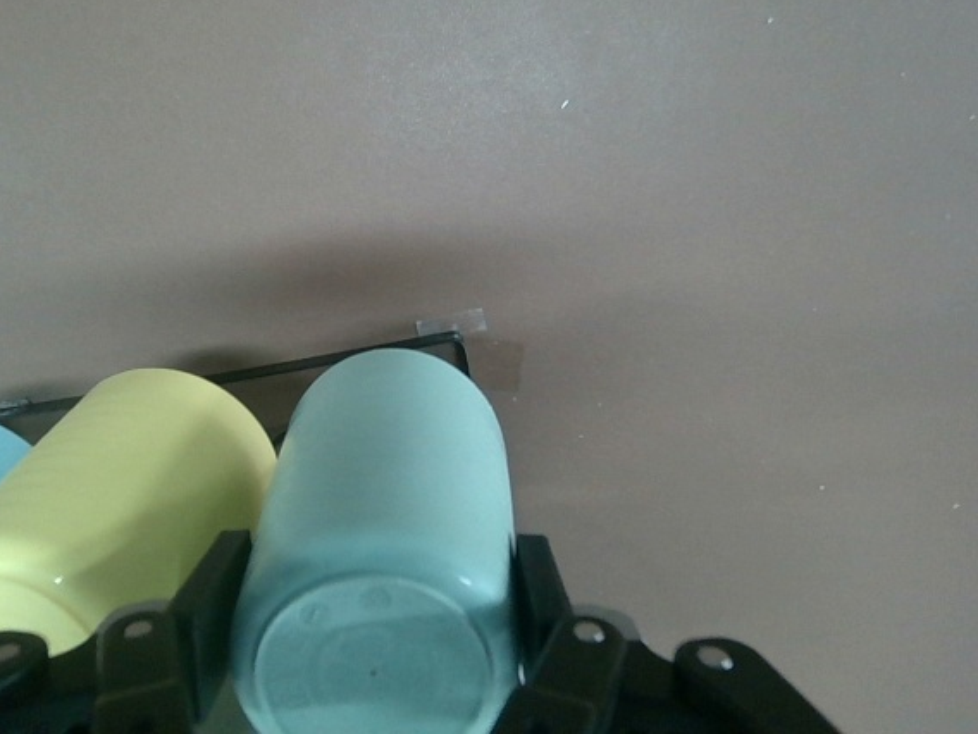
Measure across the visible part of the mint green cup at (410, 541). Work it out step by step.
True span ≈ 5.8 cm
Opposite edges: (252, 541), (515, 541)
Span in the image = 515 - 252 = 263 px
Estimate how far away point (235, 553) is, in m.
0.143
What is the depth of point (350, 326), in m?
0.299
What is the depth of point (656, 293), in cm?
29.7
